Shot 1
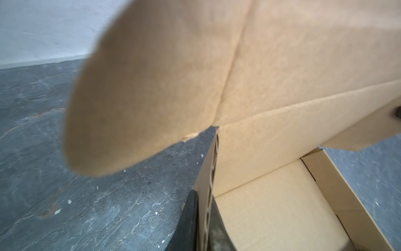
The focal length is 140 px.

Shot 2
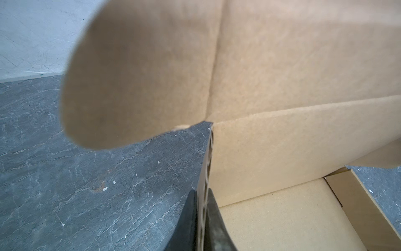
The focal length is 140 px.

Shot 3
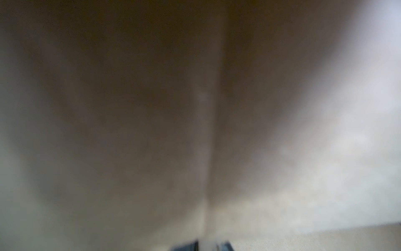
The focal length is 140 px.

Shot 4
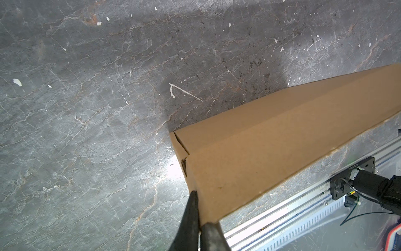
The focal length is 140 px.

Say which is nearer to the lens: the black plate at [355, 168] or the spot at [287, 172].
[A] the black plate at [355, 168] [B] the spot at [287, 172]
[B] the spot at [287, 172]
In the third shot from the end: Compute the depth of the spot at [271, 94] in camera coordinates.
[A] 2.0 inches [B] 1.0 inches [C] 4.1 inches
[A] 2.0 inches
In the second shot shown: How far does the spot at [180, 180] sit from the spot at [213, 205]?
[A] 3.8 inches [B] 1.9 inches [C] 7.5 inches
[C] 7.5 inches
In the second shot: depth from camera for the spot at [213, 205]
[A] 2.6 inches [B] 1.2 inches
[A] 2.6 inches
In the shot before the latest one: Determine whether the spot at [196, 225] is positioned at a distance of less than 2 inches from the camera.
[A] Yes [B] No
[B] No
